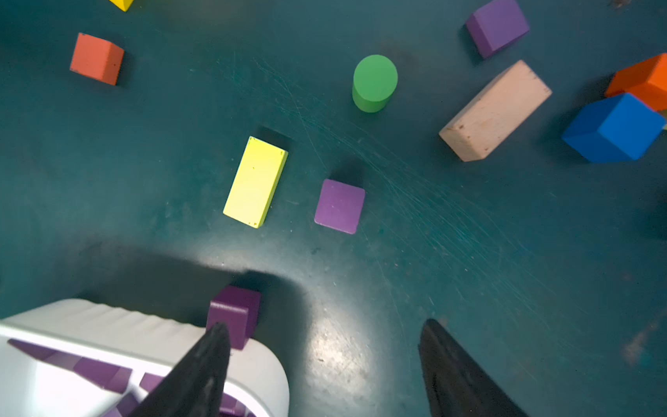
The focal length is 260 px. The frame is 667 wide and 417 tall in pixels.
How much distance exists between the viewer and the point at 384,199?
0.210 metres

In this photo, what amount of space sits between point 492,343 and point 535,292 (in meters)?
0.048

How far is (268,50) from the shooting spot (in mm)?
203

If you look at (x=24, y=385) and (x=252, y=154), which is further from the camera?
(x=24, y=385)

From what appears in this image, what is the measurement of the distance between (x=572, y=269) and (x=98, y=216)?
380 mm

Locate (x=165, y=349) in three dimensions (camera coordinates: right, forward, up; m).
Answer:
(-0.113, 0.175, -0.087)

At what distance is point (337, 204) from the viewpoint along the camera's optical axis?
0.595 ft

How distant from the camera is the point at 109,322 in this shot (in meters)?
0.190

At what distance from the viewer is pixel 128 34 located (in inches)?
8.02

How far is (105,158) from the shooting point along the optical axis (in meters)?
0.211

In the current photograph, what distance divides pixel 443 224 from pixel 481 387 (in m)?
0.149

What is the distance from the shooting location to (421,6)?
0.200m

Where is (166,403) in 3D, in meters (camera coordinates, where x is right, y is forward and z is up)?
(-0.043, 0.068, -0.046)

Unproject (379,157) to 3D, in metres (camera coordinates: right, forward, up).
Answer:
(0.035, 0.208, 0.038)

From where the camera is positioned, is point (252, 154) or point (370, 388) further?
point (370, 388)

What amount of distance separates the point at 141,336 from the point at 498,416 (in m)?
0.213

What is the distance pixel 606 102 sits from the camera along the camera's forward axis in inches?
7.24

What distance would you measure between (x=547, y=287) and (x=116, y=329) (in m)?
0.316

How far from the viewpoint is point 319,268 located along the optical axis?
214 mm

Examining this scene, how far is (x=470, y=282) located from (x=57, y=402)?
361 mm
